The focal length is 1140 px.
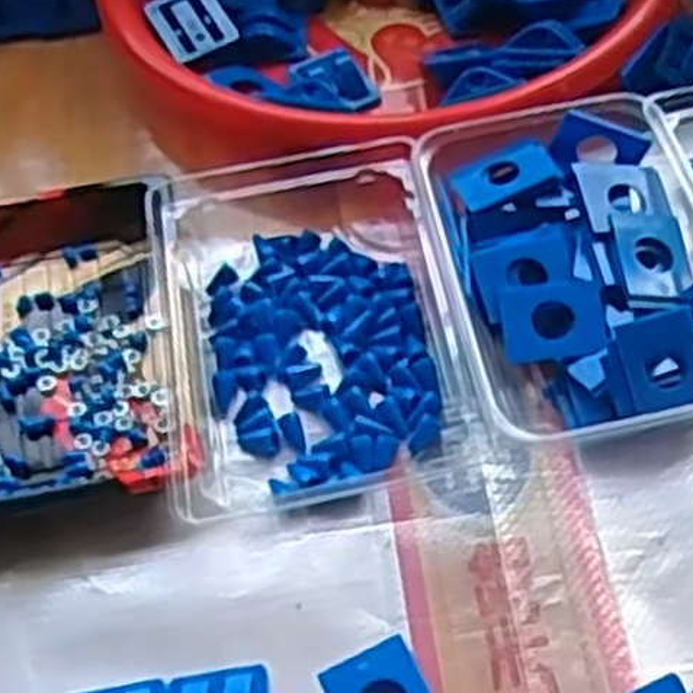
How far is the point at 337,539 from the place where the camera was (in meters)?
0.436

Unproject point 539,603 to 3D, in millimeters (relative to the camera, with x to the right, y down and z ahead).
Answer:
(69, 92, 405)

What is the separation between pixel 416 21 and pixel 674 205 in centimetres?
19.8

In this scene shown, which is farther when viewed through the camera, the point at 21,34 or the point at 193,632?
the point at 21,34

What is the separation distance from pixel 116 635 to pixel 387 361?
148mm

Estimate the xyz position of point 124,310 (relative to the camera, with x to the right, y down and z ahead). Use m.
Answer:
(-0.096, -0.016, 0.509)

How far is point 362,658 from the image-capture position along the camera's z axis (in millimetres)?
393

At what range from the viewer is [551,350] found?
454mm

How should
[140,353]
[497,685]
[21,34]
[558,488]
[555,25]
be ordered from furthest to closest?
[21,34], [555,25], [140,353], [558,488], [497,685]

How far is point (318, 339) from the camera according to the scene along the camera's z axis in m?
0.485

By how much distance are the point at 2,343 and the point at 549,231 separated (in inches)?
9.38

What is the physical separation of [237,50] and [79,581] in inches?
11.44

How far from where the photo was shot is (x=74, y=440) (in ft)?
1.553

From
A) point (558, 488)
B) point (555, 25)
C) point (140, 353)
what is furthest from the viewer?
point (555, 25)

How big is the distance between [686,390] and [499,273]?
9.0cm

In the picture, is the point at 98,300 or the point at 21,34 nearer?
the point at 98,300

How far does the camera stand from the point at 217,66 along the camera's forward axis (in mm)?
599

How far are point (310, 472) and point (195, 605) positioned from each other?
0.213 ft

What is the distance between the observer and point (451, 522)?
43.1 cm

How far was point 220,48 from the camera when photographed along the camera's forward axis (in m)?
0.595

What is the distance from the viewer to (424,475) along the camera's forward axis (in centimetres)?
44.5

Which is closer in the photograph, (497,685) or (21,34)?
(497,685)

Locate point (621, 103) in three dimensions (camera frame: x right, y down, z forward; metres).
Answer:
(0.123, -0.109, 0.506)
